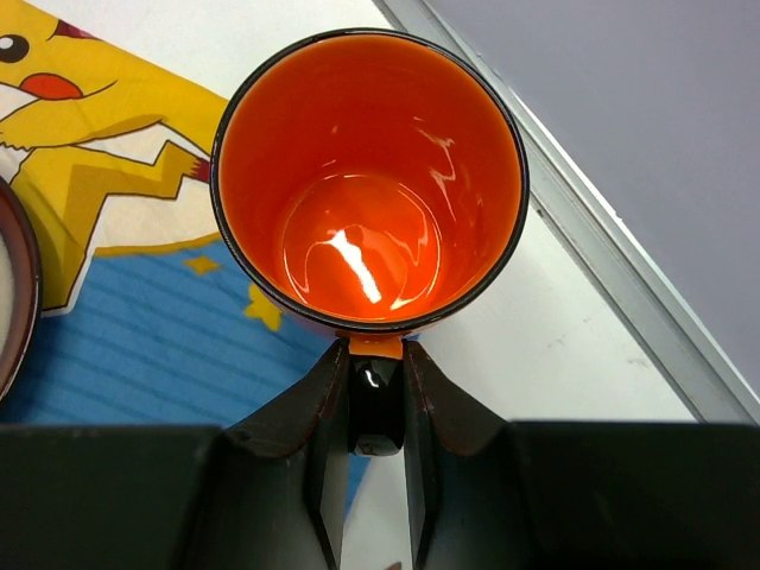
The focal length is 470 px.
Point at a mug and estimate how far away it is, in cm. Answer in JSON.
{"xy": [371, 165], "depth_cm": 17.7}
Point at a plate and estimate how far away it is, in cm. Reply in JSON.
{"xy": [19, 249], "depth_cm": 21.2}
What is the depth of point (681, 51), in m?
0.213
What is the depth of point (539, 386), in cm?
25.1
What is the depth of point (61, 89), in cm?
25.7
